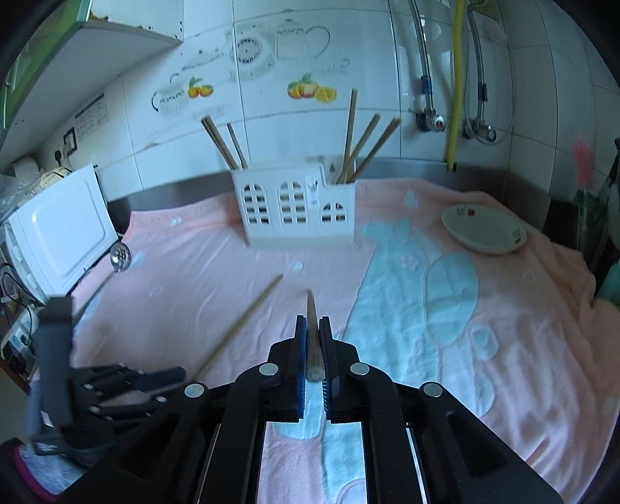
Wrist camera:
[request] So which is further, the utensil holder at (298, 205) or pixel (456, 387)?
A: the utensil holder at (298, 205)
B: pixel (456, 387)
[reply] A
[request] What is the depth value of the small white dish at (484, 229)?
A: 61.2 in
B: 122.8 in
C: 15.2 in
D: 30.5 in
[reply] C
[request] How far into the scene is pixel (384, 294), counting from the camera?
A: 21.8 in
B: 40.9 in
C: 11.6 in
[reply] C
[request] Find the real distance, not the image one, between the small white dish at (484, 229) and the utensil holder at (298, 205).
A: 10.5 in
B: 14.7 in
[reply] B
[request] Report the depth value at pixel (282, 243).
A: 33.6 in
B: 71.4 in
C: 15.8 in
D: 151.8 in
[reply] C
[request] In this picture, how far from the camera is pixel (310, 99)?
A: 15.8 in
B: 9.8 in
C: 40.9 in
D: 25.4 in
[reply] A
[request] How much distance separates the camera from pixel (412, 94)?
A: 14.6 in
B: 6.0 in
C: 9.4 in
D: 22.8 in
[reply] A
